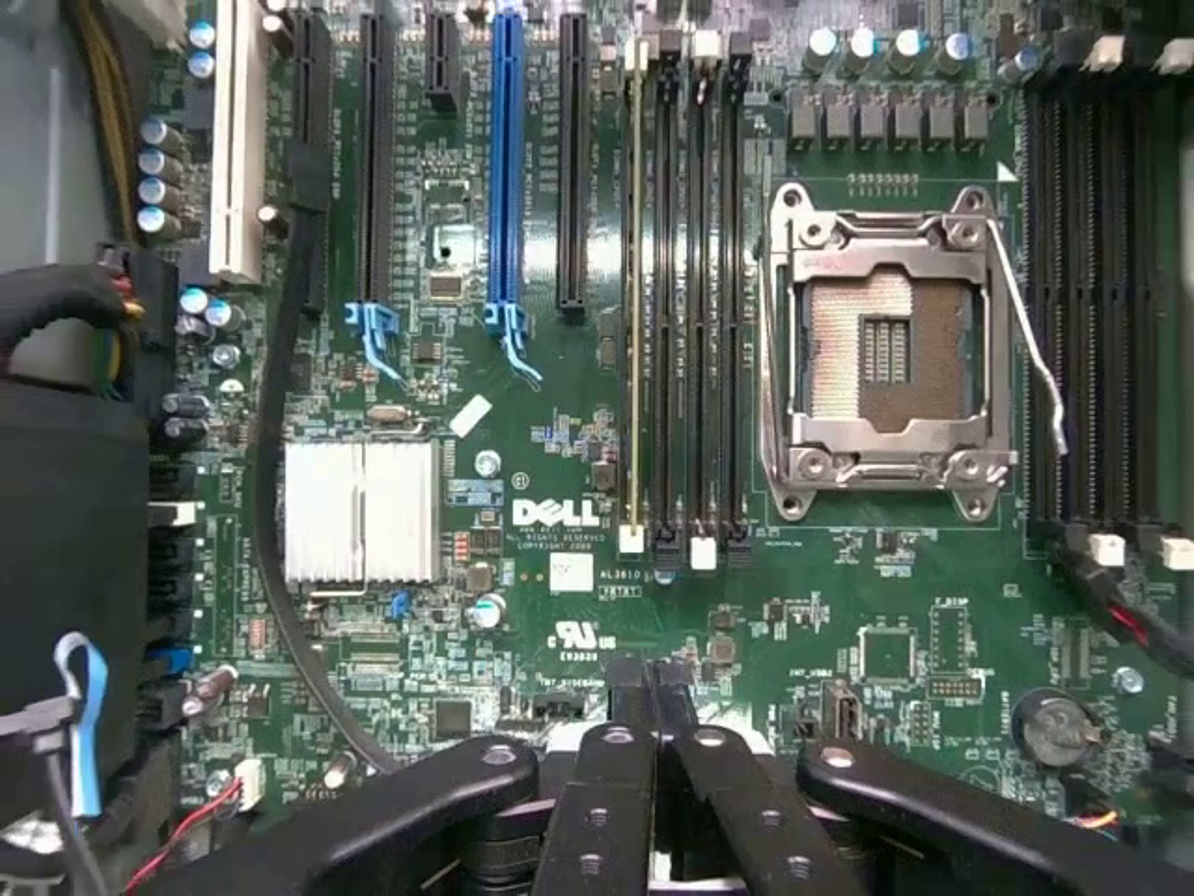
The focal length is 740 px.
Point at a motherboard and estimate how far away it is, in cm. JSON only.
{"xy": [678, 372], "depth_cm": 22.4}
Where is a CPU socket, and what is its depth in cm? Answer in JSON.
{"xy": [885, 308], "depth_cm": 22.2}
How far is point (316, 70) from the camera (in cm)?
22.3
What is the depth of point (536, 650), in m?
0.23
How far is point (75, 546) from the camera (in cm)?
17.5
